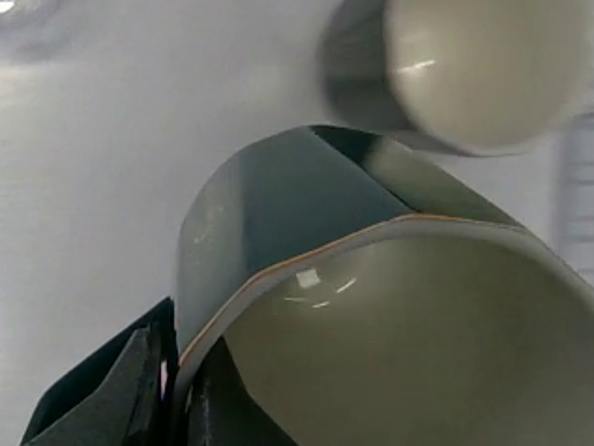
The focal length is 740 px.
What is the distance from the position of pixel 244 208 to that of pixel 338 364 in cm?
5.8

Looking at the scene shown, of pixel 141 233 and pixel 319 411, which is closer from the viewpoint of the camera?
pixel 319 411

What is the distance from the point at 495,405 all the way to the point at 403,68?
137 mm

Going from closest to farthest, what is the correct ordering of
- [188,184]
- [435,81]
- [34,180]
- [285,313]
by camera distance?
[285,313] → [435,81] → [34,180] → [188,184]

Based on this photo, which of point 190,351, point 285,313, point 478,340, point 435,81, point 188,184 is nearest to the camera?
point 190,351

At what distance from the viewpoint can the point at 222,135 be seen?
35.6cm

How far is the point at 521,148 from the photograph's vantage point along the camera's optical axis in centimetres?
27.7

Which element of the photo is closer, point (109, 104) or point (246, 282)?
point (246, 282)

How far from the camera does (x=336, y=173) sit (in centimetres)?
14.9

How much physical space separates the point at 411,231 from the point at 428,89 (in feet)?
0.511

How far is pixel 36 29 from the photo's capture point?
32.4cm

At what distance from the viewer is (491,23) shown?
0.273 meters

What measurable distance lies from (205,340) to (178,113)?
9.84 inches

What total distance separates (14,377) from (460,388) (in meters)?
0.247

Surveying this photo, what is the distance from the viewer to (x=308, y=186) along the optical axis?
0.474ft

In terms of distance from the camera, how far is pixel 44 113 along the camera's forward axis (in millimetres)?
330

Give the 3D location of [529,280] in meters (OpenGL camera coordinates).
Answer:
(0.044, -0.011, -0.145)

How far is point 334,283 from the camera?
0.192 metres

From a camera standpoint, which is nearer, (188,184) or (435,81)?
(435,81)

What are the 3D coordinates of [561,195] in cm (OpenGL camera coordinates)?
(14.3, 1.4, -41.8)

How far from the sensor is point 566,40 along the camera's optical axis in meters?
0.280

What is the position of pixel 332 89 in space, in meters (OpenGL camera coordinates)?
(0.016, 0.062, -0.349)
